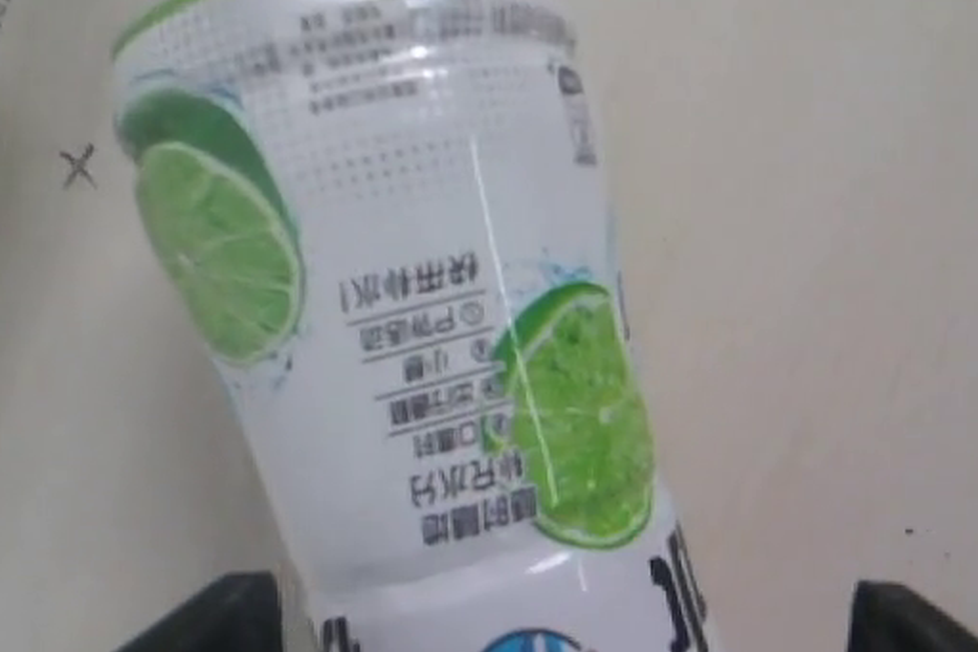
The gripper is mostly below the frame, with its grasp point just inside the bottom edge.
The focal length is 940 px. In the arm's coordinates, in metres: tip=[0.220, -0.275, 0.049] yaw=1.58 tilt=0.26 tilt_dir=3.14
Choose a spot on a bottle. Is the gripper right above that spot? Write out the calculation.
Bottle: at (370, 188)
Going straight down, the gripper lands at: (577, 635)
Offset right in the picture ≈ -0.025 m
Offset up in the picture ≈ 0.058 m
Picture right, in the arm's axes = (cos(yaw), sin(yaw)) = (cos(1.58), sin(1.58)) = (-0.009, 1.000)
Picture up, in the arm's axes = (-sin(yaw), cos(yaw)) = (-1.000, -0.009)
Move = offset right × picture right + offset up × picture up = -0.025 × (-0.009, 1.000) + 0.058 × (-1.000, -0.009) = (-0.058, -0.026) m
New position = tip + move = (0.220, -0.275) + (-0.058, -0.026) = (0.162, -0.301) m
Length of the move = √((-0.058)² + (-0.026)²) = 0.064 m
Lined up (within 0.02 m)? 0.064 ≥ 0.02, so no
